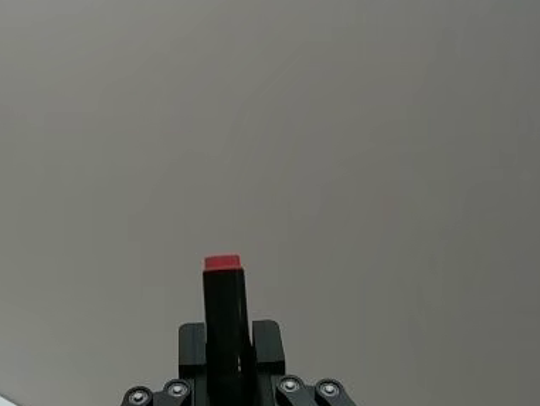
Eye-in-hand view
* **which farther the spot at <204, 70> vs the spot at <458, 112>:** the spot at <204, 70>
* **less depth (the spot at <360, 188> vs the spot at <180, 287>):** the spot at <360, 188>
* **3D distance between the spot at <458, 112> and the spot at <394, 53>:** 51 millimetres
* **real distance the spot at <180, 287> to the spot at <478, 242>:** 218 millimetres
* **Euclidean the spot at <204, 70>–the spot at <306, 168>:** 103 millimetres
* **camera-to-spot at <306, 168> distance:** 376 millimetres
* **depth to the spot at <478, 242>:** 339 millimetres
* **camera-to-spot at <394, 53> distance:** 340 millimetres
